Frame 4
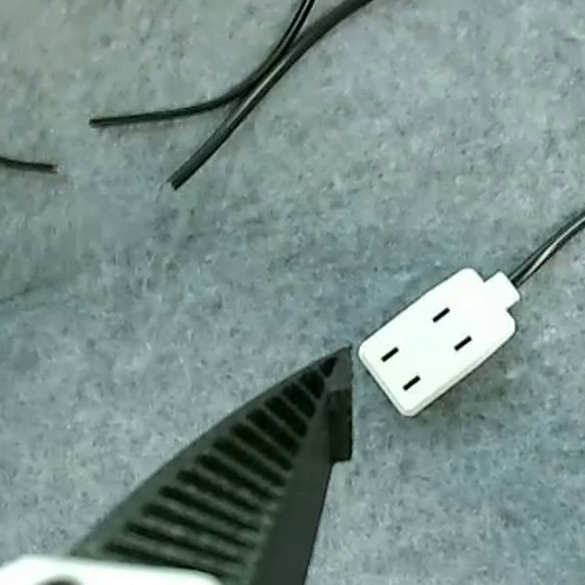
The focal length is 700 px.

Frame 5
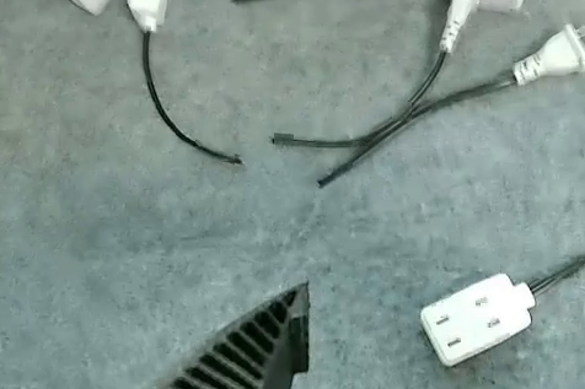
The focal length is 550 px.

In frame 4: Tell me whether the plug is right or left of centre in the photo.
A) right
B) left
A
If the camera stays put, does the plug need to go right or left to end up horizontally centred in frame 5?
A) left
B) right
A
